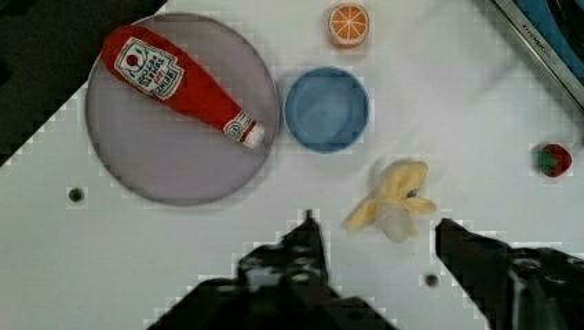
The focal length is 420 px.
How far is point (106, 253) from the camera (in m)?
0.564
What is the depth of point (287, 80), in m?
0.560
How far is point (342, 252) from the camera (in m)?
0.549
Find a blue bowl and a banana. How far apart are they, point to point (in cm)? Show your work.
Blue bowl: pixel (327, 107), depth: about 55.1 cm
Banana: pixel (394, 201), depth: about 55.1 cm
Gap across the image: about 15.0 cm
Depth gap = 55.1 - 55.1 = 0.0 cm
Distance = sqrt(gap across the image^2 + depth gap^2) = sqrt(15.0^2 + 0.0^2) = 15.0 cm
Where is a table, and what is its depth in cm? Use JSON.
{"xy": [171, 261], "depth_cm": 56.4}
